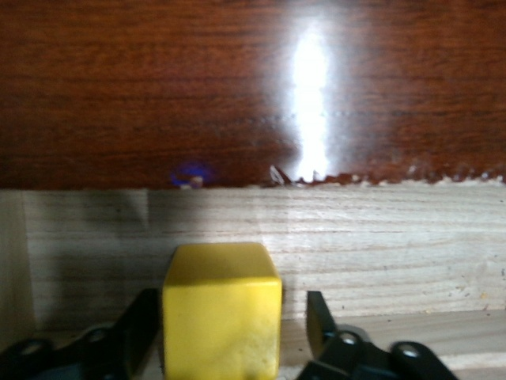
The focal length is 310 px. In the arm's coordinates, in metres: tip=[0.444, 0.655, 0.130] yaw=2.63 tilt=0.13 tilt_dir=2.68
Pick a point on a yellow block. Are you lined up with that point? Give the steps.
Yellow block: at (222, 317)
Going straight down, the gripper lands at: (234, 302)
Error right in the picture ~ -0.007 m
Error up in the picture ~ 0.011 m, ignoring height (the point only appears below the landing spot because of the viewpoint)
Picture right, in the arm's axes = (cos(yaw), sin(yaw)) = (cos(2.63), sin(2.63)) = (-0.872, 0.490)
Picture up, in the arm's axes = (-sin(yaw), cos(yaw)) = (-0.490, -0.872)
Move = error right * picture right + error up * picture up = -0.007 * (-0.872, 0.490) + 0.011 * (-0.490, -0.872) = (0.001, -0.013) m
Goal = tip + move = (0.444, 0.655) + (0.001, -0.013) = (0.445, 0.642) m
Length of the move = sqrt(0.001**2 + (-0.013)**2) = 0.013 m
Lined up (within 0.02 m)? 0.013 < 0.02, so yes
